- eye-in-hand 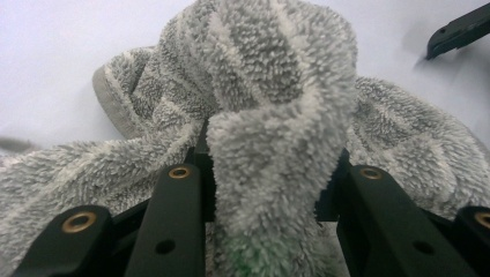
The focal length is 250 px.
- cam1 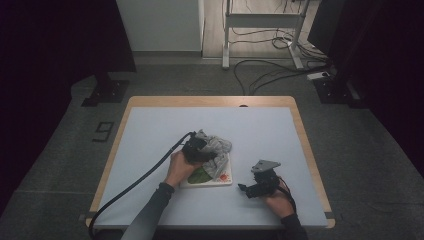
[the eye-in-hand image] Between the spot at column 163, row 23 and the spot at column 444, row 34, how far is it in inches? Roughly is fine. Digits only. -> 7
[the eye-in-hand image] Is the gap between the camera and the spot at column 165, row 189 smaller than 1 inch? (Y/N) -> N
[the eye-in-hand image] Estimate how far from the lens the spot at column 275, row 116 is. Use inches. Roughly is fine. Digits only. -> 3
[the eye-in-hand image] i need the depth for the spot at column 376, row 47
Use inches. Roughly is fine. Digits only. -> 7
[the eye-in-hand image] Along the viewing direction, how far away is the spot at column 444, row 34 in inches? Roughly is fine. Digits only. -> 7
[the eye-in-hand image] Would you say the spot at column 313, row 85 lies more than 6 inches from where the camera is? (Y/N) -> N
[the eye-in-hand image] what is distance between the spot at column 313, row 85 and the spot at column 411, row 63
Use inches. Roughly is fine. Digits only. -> 6
